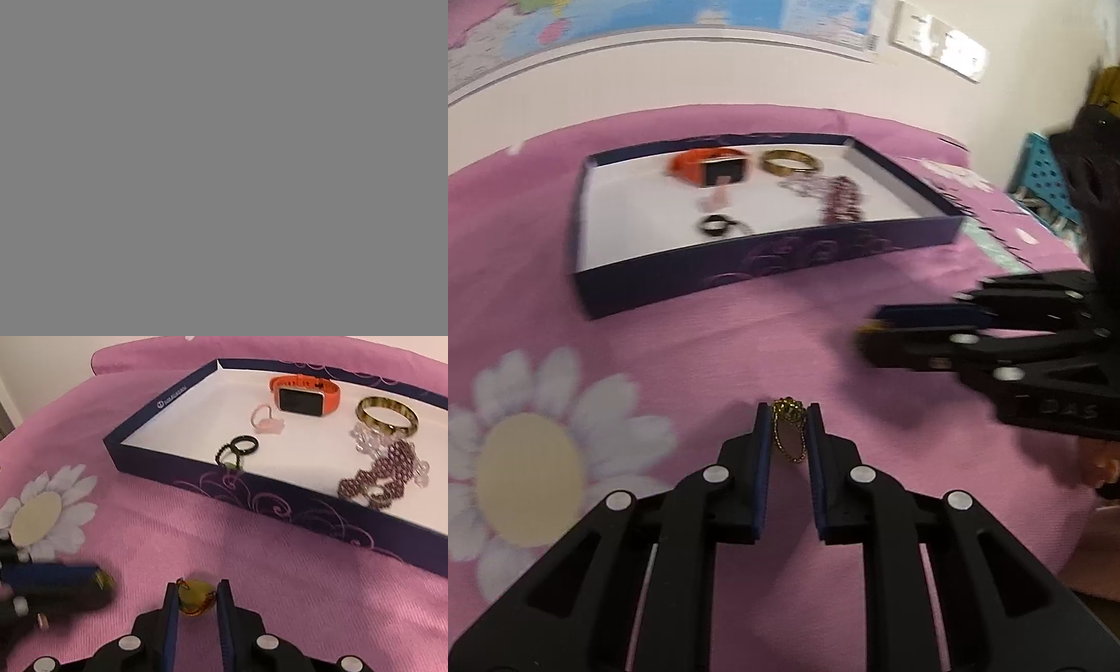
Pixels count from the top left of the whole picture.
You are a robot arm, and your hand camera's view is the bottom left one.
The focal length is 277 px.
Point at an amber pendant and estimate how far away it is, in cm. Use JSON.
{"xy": [196, 597], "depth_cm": 12.4}
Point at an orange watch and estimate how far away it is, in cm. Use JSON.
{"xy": [304, 392], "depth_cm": 20.6}
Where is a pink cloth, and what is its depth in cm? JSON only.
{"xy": [284, 571], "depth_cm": 13.6}
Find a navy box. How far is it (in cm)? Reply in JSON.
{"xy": [284, 508], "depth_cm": 14.6}
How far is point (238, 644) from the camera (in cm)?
8.1
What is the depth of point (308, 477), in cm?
17.2
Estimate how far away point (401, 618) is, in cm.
10.1
